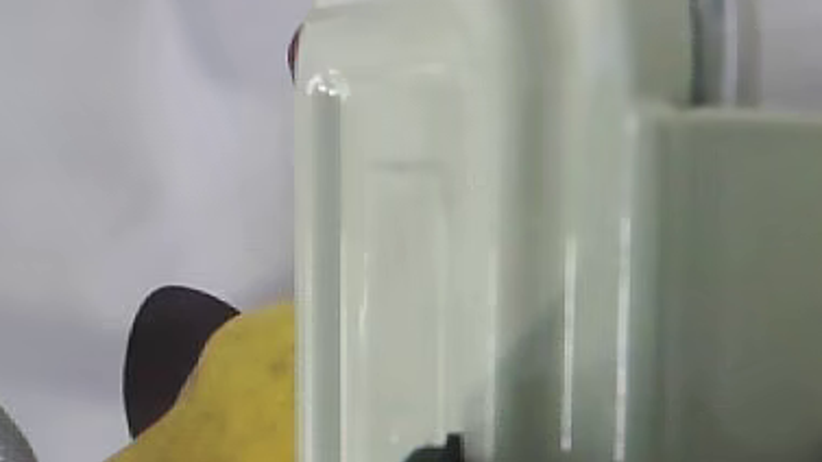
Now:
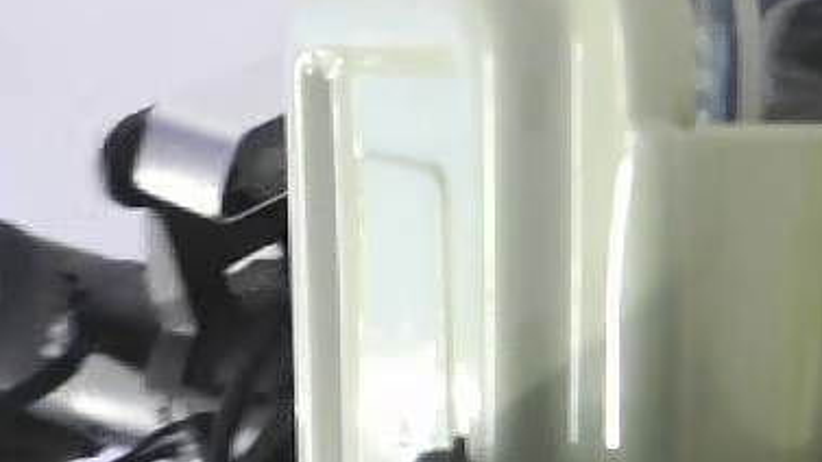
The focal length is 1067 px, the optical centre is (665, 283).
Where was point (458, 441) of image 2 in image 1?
moved
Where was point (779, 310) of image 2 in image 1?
moved
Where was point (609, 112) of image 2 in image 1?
moved
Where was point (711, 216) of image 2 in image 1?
moved
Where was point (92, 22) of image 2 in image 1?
out of view
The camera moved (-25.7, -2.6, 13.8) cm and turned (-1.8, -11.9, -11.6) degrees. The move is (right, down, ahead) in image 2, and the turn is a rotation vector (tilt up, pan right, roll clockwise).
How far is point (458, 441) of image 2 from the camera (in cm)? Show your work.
Same point in image 1: it moved, so can't triangulate
Estimated depth ≈ 11.3 cm
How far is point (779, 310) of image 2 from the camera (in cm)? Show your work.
Same point in image 1: it moved, so can't triangulate
Estimated depth ≈ 9.9 cm
